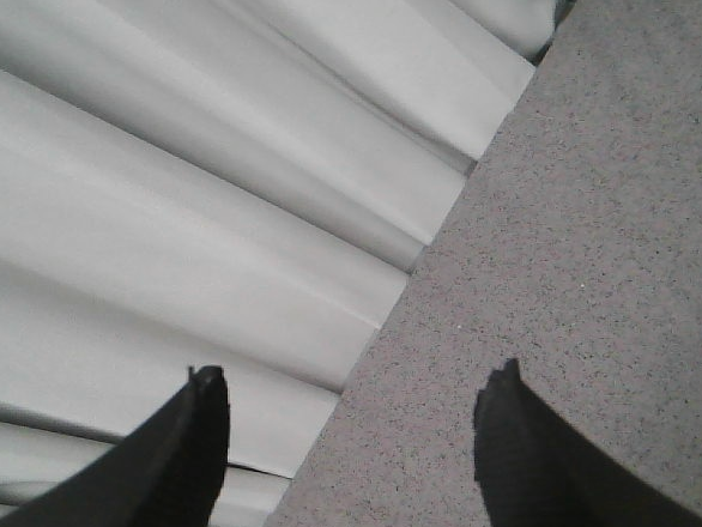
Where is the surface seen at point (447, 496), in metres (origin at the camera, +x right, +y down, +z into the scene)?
(0.084, 0.202, 0.523)

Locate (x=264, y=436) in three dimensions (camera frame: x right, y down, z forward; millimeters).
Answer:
(-90, 179, 621)

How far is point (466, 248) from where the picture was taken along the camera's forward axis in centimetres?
62.7

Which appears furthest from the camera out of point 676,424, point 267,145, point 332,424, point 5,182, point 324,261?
point 332,424

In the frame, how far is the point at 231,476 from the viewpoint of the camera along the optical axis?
0.62 m

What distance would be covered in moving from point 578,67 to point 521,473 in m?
0.62

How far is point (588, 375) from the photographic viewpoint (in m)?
0.48

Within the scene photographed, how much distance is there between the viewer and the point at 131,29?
0.44m

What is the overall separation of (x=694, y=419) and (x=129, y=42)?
48.9 cm

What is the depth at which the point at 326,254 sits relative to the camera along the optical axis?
0.59 metres

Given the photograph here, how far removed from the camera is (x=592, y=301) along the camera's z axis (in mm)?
502

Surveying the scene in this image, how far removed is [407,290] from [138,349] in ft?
0.95

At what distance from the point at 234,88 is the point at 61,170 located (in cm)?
14.9

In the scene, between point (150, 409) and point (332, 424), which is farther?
point (332, 424)

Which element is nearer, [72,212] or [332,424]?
[72,212]

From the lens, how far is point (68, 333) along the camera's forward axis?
1.677ft

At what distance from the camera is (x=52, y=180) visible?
0.46m

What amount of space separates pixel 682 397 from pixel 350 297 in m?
0.31

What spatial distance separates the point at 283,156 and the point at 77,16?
0.20m

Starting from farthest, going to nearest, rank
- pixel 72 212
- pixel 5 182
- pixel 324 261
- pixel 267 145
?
pixel 324 261 → pixel 267 145 → pixel 72 212 → pixel 5 182

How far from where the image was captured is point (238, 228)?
525mm

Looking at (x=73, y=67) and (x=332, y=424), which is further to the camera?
(x=332, y=424)

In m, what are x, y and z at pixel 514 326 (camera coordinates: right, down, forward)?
(0.150, 0.058, 0.545)
